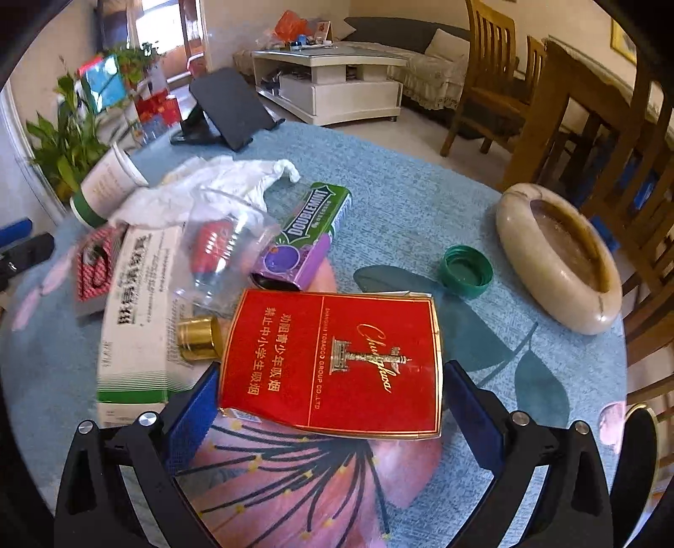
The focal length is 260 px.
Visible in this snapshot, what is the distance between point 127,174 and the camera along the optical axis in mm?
149

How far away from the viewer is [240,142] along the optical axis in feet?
0.684

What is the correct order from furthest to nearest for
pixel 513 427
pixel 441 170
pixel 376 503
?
1. pixel 441 170
2. pixel 376 503
3. pixel 513 427

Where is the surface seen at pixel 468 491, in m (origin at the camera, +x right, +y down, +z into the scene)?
(0.062, 0.093, 0.079)

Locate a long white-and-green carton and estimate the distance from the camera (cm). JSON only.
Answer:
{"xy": [139, 316], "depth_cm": 9.9}

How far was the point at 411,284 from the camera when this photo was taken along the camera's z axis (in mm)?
138

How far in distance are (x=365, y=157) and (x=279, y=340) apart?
17.7 cm

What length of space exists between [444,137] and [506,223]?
1483 mm

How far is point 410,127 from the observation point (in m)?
1.262

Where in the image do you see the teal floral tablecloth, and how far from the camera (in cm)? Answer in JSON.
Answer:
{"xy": [421, 202], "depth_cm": 17.6}

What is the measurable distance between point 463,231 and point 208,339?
0.559 ft

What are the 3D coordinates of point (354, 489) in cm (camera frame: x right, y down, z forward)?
(0.9, 8.3, 8.4)

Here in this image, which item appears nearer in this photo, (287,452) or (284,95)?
(287,452)

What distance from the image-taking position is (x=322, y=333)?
10.5 centimetres

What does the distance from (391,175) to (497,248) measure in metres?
0.101

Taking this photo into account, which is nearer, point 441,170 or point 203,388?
point 203,388

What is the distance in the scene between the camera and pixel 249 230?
147 millimetres

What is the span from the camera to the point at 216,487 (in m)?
0.081

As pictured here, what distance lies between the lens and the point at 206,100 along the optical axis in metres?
0.172

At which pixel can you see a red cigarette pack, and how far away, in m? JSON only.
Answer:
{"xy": [333, 363], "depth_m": 0.098}
